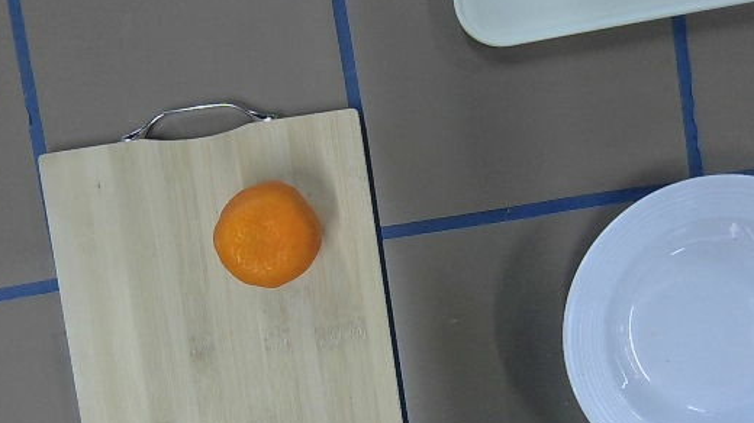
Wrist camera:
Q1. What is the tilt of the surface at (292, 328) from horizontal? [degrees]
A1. 1 degree

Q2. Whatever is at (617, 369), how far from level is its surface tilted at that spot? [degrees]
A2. 38 degrees

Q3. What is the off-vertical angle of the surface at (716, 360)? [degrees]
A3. 88 degrees

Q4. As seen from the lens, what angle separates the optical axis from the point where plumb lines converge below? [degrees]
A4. 2 degrees

